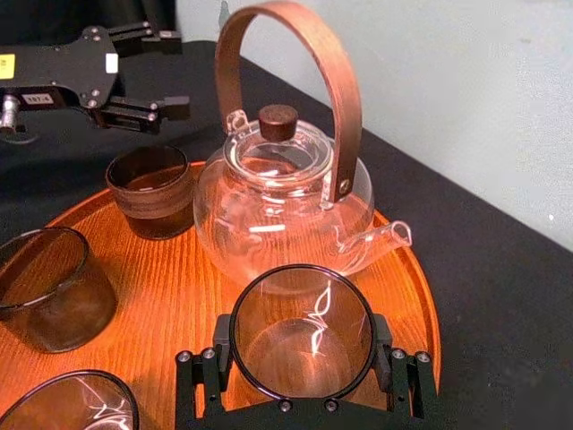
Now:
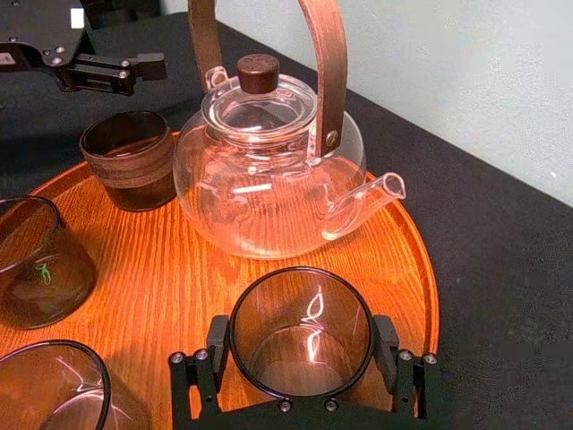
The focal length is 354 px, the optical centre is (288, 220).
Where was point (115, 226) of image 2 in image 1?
[134, 253]
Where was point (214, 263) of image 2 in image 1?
[227, 294]
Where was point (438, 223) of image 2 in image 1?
[441, 261]
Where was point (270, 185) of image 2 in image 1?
[284, 226]
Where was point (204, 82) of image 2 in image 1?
[225, 124]
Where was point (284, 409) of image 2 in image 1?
on the gripper
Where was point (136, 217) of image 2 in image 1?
[154, 245]
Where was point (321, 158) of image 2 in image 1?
[334, 203]
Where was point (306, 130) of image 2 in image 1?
[321, 176]
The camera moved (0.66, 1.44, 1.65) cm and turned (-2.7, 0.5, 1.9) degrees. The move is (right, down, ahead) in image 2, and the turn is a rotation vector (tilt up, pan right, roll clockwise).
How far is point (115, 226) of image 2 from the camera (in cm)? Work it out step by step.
Match in image 1: (134, 253)
Lens distortion: small
Without the rotation = (134, 253) rotated by (2.7, -0.5, -1.9) degrees = (132, 241)
Disparity in x = 132 - 115 = 17 px
Pixels from centre = 132 - 288 = -156 px
Depth = (focal length * move right - pixels from centre * move ahead) / disparity = (354 * 0.66 - (-156) * 1.65) / 17 = (233.64 - (-257.4)) / 17 = 491.04 / 17 = 28.9 cm
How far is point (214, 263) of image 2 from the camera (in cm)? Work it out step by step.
Match in image 1: (227, 294)
Lens distortion: small
Without the rotation = (227, 294) rotated by (2.7, -0.5, -1.9) degrees = (227, 279)
Disparity in y = 279 - 263 = 16 px
Pixels from centre = 279 - 220 = 59 px
Depth = (focal length * move down - pixels from centre * move ahead) / disparity = (354 * 1.44 - 59 * 1.65) / 16 = (509.76 - 97.35) / 16 = 412.41 / 16 = 25.8 cm
